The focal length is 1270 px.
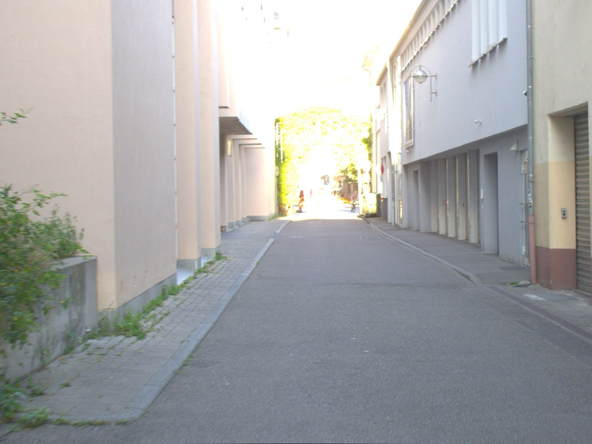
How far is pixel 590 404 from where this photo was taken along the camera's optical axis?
31.0ft

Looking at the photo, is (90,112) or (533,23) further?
(533,23)

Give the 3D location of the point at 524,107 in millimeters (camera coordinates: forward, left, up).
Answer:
(24043, -4340, 2155)

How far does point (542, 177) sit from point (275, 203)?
4418 centimetres

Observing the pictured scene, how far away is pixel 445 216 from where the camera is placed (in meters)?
46.4

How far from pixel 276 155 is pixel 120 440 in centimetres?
5781

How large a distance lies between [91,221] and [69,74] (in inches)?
60.0

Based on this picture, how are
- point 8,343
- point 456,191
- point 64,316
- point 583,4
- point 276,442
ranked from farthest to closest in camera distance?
1. point 456,191
2. point 583,4
3. point 64,316
4. point 8,343
5. point 276,442

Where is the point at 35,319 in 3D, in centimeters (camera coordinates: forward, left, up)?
(849, 174, -65)

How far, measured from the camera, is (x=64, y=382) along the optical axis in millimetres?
9590

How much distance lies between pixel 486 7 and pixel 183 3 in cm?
1273

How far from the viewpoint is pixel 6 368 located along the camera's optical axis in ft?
29.4

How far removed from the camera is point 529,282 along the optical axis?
21915 mm

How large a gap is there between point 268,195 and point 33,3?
5259cm

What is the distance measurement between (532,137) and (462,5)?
10648 millimetres

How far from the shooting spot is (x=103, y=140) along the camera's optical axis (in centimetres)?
1310

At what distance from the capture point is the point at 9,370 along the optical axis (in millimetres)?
8920

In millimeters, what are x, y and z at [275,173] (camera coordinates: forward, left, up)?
(65486, 1079, 2504)

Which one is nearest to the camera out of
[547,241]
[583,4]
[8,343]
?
[8,343]

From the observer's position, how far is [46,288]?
10089 millimetres

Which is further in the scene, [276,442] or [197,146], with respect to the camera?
[197,146]

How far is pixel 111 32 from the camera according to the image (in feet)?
43.0

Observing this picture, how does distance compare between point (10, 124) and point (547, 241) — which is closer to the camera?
point (10, 124)
